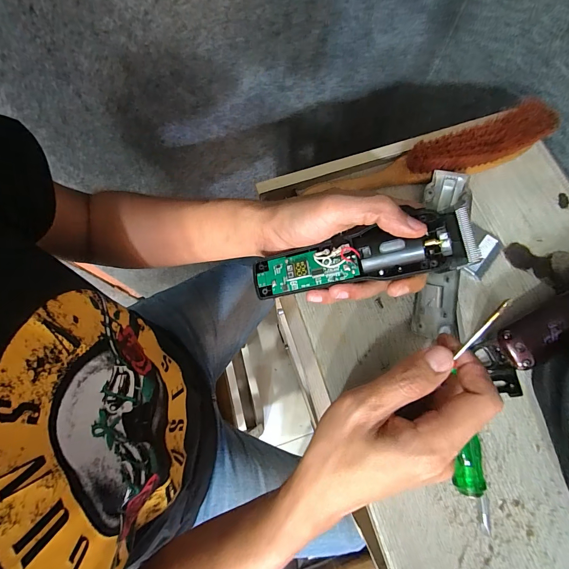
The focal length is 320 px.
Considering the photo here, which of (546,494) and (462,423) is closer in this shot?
(462,423)

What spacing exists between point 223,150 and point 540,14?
0.442 metres

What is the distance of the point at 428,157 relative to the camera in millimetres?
292

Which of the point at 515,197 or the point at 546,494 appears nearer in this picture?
the point at 546,494

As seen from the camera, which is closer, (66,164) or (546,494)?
(546,494)

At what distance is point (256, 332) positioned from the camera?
1169 mm

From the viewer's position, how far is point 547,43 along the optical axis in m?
0.329

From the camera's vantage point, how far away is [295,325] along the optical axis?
55.7cm

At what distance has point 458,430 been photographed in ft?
0.596

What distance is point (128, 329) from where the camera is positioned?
32.8cm

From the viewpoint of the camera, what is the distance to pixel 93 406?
25.9 centimetres

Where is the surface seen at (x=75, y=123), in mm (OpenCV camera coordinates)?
(-282, -217, 425)

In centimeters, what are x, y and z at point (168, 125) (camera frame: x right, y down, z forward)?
(-17.7, -24.4, 48.4)

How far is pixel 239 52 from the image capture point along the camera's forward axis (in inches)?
16.44

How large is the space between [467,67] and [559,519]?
50.4 centimetres

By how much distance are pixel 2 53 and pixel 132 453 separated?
424mm

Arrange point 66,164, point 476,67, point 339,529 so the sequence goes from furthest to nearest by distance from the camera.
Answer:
point 339,529 → point 66,164 → point 476,67

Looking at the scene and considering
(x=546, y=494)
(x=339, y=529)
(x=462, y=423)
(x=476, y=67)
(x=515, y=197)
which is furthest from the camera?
(x=339, y=529)

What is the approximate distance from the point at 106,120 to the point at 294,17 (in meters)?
0.285

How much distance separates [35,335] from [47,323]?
0.012 m

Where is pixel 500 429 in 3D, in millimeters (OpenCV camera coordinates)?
(174, 117, 258)

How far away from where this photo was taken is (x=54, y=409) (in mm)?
221

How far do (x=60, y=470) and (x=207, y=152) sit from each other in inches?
19.50
